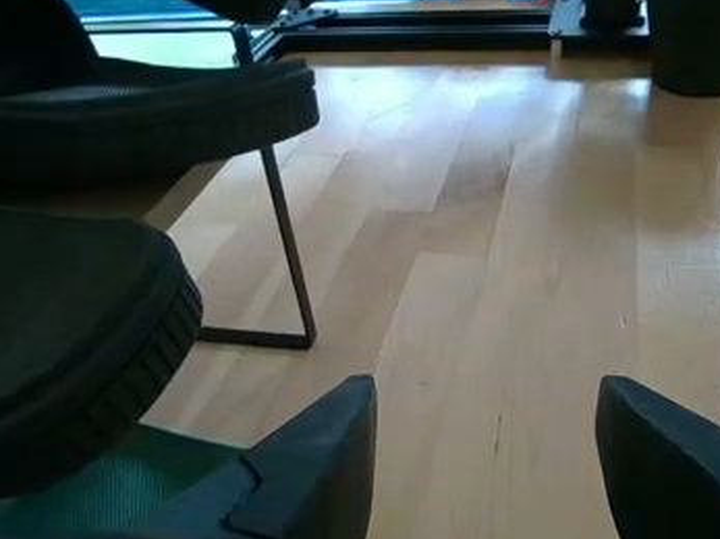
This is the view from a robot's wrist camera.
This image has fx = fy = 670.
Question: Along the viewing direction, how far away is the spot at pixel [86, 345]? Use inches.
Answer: 5.7 in.

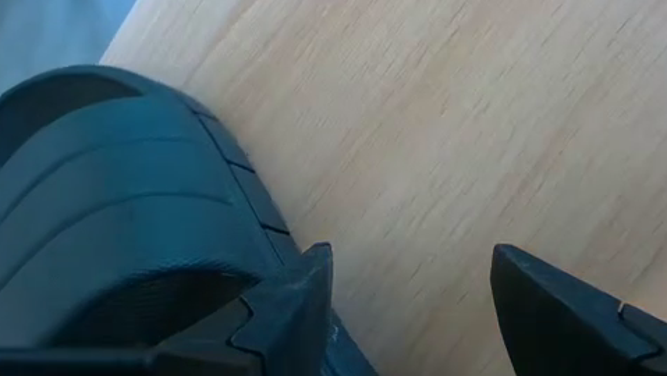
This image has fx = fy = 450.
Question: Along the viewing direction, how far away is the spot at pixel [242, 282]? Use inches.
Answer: 4.6 in.

